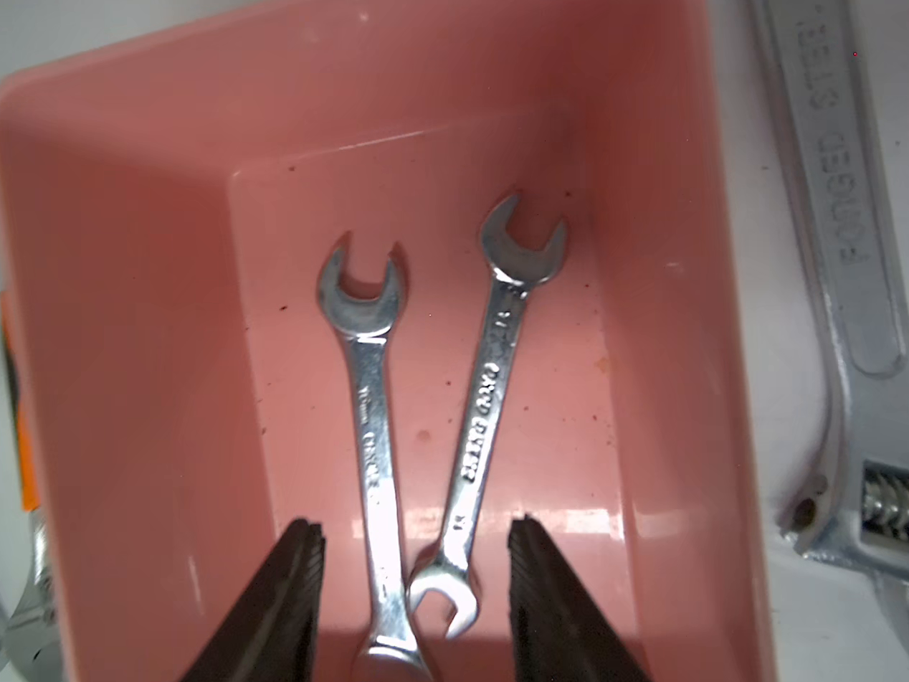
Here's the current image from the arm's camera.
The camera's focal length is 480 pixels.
> The larger wrench at pixel x=892, y=514 closer than 9in to the fingertips? Reply YES or NO.
YES
